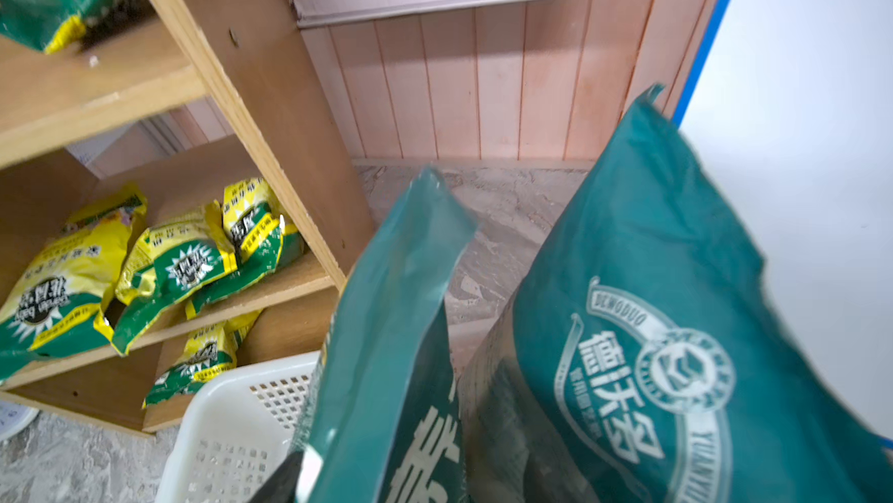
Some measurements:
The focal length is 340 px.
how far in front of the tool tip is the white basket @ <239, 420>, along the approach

7.0 in.

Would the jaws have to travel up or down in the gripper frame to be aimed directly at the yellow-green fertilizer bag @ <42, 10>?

Up.

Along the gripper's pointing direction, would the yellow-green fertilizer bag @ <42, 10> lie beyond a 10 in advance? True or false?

False.

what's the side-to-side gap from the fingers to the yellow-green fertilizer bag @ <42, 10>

Left by 8.3 in.

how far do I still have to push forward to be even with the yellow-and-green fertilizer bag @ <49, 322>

6.6 in.

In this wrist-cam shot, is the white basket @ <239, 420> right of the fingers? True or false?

False.

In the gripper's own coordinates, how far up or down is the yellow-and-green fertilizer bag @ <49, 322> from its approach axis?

Down by 2.7 in.

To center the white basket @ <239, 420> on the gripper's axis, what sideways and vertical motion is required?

Left by 7.1 in, down by 7.1 in.

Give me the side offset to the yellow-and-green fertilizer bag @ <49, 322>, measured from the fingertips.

Left by 12.0 in.

